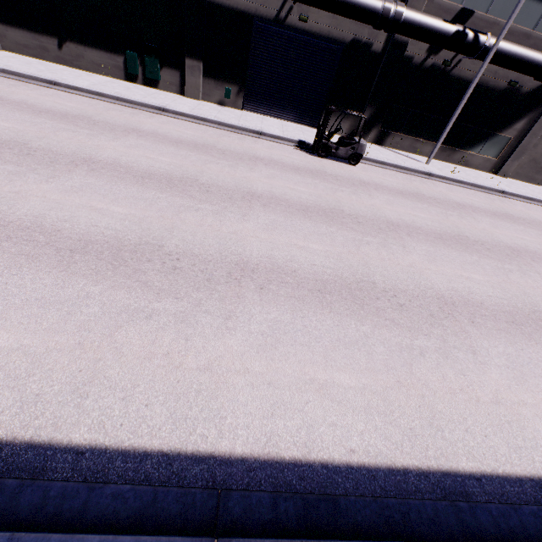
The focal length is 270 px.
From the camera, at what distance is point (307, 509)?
2.97 metres

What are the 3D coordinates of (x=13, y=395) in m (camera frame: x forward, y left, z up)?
(3.23, 3.06, -1.49)

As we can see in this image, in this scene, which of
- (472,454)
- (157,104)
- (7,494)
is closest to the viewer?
(7,494)

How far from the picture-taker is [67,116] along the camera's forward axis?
10.5 meters

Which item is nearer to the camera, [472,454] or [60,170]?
[472,454]

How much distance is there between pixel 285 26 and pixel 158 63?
735 centimetres

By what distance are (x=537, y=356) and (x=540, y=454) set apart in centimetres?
258

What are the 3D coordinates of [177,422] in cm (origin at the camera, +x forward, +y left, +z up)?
(340, 117, -190)

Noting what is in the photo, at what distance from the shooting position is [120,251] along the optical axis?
5.48m

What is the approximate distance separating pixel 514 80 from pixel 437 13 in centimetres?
637

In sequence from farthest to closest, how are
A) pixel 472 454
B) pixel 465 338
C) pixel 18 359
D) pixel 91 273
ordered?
pixel 465 338 > pixel 91 273 > pixel 472 454 > pixel 18 359

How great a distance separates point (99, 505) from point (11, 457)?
109 cm

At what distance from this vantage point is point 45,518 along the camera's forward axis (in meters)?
2.50

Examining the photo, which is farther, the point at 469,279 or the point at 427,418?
the point at 469,279

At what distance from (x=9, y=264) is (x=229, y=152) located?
8.82 meters

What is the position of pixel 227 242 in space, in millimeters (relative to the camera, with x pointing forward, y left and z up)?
(6531, 1051, 684)

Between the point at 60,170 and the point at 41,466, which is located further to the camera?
the point at 60,170

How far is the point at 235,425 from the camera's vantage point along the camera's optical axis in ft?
11.5

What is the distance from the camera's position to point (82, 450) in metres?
2.99

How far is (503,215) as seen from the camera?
13.4m

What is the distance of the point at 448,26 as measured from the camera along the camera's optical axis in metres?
13.6

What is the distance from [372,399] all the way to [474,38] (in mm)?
19027

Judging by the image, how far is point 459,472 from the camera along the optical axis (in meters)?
3.69
